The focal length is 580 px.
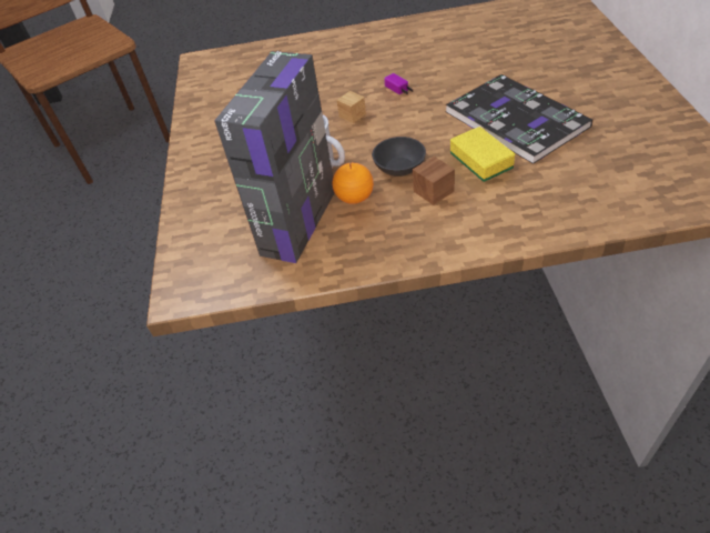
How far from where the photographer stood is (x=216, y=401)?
169.8 centimetres

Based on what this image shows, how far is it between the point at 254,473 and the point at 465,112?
3.508 ft

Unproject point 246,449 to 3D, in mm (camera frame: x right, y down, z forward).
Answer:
(-294, 497, 1589)

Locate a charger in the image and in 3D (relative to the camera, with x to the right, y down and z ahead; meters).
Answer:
(397, 83), at (0.080, -0.343, 1.098)

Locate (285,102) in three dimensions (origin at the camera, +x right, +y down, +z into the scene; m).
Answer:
(-0.086, -0.202, 0.721)

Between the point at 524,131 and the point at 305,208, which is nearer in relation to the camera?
the point at 305,208

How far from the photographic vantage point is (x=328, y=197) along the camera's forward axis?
91.9 cm

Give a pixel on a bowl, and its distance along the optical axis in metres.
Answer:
(398,156), 0.978 metres

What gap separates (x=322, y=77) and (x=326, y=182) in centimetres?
38.1

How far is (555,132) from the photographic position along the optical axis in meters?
0.960

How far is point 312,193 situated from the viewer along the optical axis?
85.3 cm

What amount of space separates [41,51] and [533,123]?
210.8 cm

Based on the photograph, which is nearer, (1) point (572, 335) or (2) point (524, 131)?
(2) point (524, 131)

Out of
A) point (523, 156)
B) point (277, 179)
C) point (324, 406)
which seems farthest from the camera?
point (324, 406)

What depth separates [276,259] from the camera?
2.804ft

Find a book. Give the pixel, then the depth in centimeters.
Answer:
[519, 117], 99.8 centimeters

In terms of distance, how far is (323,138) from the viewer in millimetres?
854

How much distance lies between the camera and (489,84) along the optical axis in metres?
1.073

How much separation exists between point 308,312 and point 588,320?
0.836 m

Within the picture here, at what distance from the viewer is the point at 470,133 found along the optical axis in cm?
95.8

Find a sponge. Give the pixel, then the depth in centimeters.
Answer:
[482, 153], 92.1 centimeters
